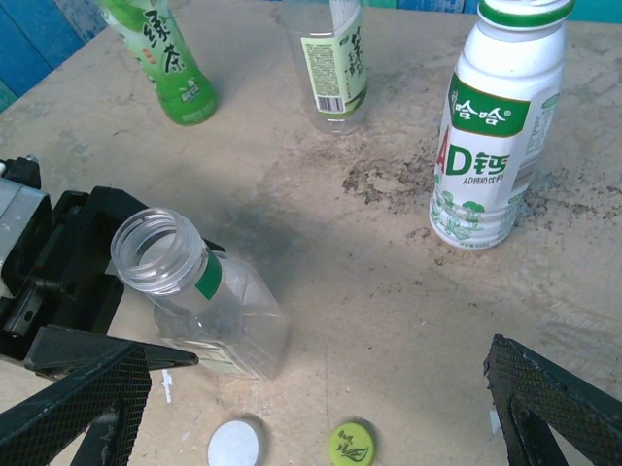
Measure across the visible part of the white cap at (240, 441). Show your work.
Real span ≈ 4.1 cm
Edges: (209, 441), (267, 441)
Span in the image = 267 − 209 = 58 px
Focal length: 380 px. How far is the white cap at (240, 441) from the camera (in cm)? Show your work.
Depth = focal length × real span / span in the image = 380 × 4.1 / 58 = 26.9 cm
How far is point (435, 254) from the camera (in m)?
0.318
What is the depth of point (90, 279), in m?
0.236
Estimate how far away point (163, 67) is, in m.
0.414
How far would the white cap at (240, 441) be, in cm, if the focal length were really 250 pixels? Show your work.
Depth = focal length × real span / span in the image = 250 × 4.1 / 58 = 17.7 cm
